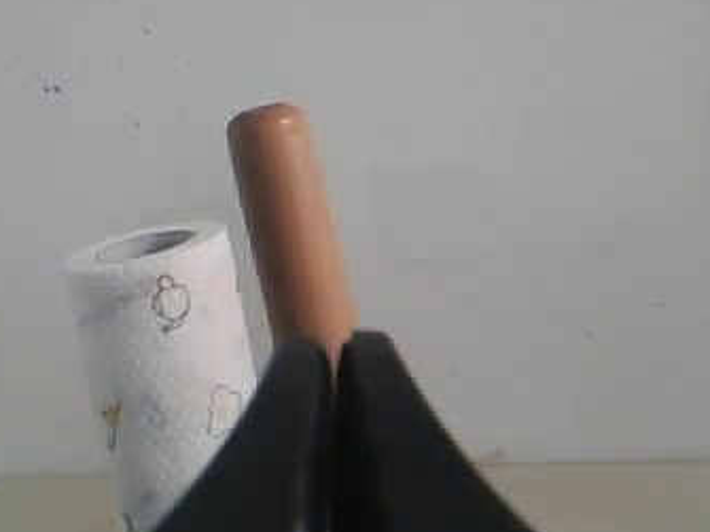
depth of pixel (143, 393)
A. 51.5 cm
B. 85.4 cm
A
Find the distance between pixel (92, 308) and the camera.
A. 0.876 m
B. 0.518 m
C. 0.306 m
B
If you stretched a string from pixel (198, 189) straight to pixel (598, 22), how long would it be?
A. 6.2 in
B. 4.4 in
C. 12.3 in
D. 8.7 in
C
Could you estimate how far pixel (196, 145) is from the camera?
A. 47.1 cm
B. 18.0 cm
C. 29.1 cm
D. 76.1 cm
D
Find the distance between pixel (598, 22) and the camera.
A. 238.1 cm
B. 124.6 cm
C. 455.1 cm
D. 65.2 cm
D
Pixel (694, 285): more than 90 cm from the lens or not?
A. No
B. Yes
A
